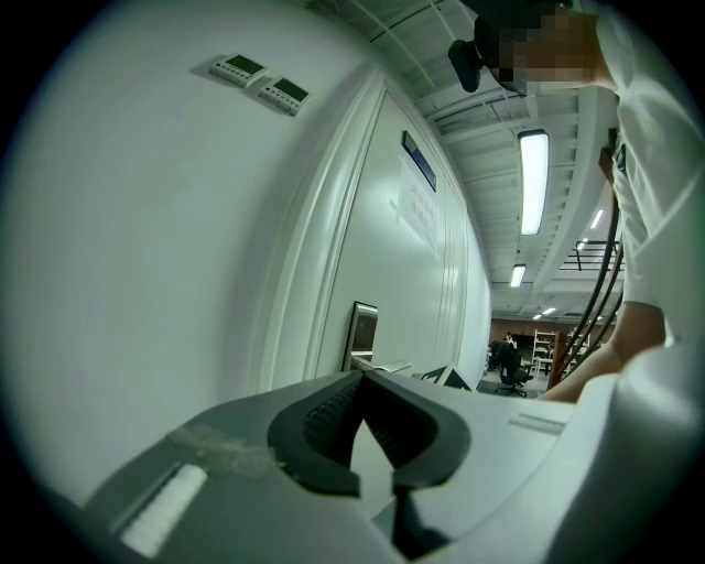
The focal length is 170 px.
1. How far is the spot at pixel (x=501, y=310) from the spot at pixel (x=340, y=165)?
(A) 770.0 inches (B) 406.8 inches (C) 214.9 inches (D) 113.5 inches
C
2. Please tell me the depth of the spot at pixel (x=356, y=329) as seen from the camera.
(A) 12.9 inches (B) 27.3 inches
A
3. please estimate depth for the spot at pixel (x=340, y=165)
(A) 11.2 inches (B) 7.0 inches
A
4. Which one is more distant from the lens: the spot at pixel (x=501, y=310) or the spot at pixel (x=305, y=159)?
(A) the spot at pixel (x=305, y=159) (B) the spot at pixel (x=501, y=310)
B
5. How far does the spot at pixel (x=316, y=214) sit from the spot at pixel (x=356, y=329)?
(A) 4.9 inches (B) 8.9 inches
B
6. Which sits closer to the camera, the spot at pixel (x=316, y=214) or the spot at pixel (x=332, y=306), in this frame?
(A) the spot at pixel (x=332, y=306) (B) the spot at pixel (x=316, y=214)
B
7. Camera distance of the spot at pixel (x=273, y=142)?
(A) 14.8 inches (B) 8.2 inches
B
